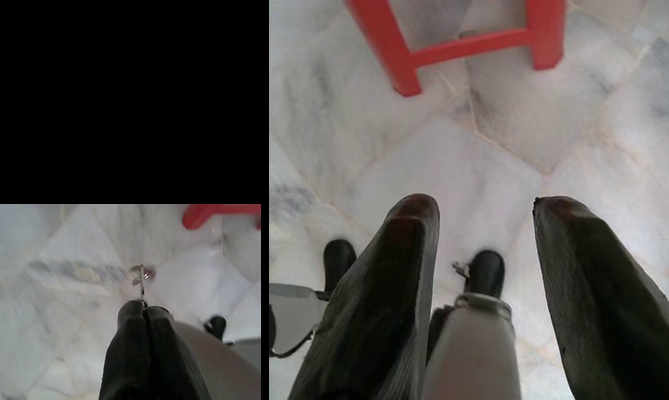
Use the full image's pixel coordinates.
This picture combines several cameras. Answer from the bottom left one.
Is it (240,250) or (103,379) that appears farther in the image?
(240,250)

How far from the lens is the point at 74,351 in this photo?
2.144 ft

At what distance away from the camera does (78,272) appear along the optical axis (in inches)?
25.40

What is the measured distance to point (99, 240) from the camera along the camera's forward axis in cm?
64.3

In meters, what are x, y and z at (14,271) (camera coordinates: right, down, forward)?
(-0.460, -0.115, 0.652)

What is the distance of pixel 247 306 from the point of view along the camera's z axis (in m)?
0.644

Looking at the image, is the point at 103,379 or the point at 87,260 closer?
the point at 103,379

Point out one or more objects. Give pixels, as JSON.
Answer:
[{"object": "thin metal key ring", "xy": [141, 279]}]

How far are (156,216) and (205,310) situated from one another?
16.09 inches

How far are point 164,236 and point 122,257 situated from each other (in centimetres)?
17.9

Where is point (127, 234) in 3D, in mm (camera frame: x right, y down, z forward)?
(-19, -255, 642)

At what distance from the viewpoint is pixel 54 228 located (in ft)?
2.118

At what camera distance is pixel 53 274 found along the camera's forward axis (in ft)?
2.124

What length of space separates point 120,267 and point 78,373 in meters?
0.450

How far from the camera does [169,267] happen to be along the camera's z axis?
2.102 ft

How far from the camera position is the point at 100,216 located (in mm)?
643

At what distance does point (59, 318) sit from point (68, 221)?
37.9cm
